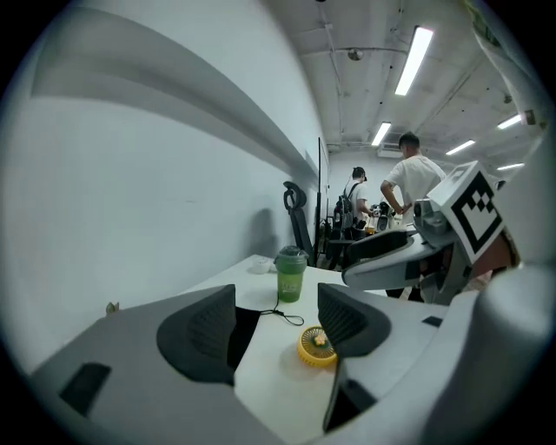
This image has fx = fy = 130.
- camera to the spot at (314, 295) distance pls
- ~0.37 metres
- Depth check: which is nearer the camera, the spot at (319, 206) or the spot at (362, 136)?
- the spot at (319, 206)
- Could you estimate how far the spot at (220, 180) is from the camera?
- ~0.55 metres
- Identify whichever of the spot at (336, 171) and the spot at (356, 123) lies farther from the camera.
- the spot at (336, 171)
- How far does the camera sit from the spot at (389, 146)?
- ~3.09 metres
